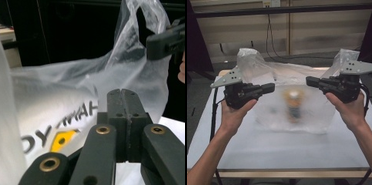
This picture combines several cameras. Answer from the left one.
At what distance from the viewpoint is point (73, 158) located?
0.208ft

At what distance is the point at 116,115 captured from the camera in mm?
84

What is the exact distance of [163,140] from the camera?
6.2cm

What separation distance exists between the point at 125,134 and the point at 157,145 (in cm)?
2.2

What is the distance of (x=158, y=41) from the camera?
169 millimetres

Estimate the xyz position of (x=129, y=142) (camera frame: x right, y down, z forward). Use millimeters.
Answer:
(18, 24, 79)

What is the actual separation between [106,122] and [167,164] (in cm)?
4.0

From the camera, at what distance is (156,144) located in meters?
0.06

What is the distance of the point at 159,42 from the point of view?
16.9cm

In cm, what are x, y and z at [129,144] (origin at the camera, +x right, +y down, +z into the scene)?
(1.8, 2.5, 8.0)

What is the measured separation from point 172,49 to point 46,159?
16.7 cm

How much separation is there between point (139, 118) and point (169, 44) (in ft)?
0.41

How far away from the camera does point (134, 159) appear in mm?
80

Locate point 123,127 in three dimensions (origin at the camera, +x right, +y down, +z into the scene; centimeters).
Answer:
(1.5, 1.7, 8.1)

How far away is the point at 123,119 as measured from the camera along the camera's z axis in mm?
81

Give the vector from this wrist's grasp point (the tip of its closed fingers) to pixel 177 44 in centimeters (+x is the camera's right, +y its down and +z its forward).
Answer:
(7.3, -5.9, 5.9)

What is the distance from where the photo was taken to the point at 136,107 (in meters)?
0.09

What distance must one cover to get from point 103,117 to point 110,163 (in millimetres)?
39

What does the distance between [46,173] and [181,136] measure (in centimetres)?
51.8
